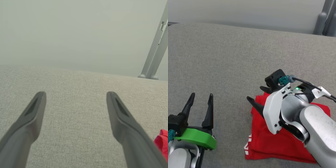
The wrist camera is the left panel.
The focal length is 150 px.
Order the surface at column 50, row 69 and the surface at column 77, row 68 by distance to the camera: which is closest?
the surface at column 50, row 69
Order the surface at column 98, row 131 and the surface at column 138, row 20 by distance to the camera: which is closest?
the surface at column 98, row 131
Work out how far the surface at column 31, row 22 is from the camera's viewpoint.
around 67.0 centimetres
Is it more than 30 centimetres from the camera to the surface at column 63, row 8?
yes
